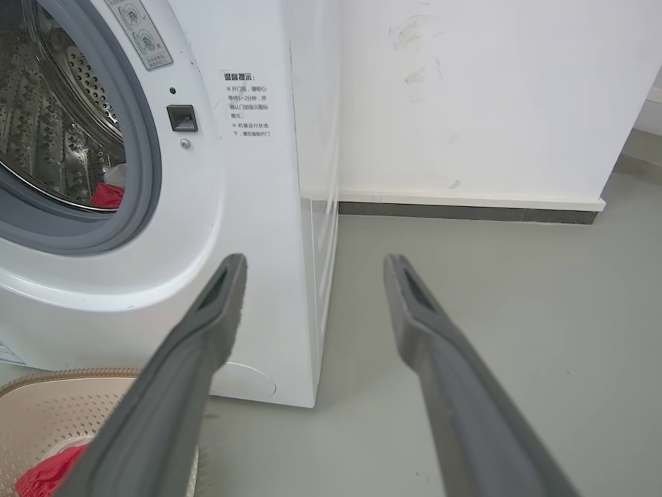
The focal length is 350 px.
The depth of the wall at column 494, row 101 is 80 cm.
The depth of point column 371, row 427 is 56 cm.
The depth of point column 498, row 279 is 81 cm.
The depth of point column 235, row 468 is 51 cm.
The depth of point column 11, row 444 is 45 cm.
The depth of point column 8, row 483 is 44 cm.
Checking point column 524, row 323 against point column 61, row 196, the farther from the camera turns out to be point column 524, row 323.
